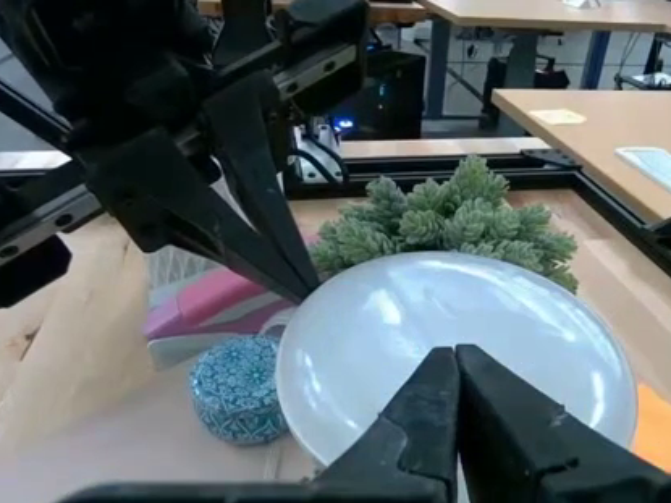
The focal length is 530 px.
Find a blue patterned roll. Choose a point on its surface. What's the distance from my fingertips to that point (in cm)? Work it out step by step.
Where the fingertips would meet: at (455, 375), depth ≈ 10.9 cm
Blue patterned roll: at (232, 374), depth ≈ 29.1 cm
Forward = object depth − fingertip depth = 29.1 − 10.9 = 18.2 cm
Right of the fingertips ≈ -10.6 cm
Down from the fingertips ≈ 3.1 cm
Straight-line distance = √(forward² + right² + down²) = √(18.2² + (-10.6)² + 3.1²) = 21.3 cm
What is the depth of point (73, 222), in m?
0.192
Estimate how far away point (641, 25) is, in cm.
206.9
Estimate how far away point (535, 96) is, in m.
1.023
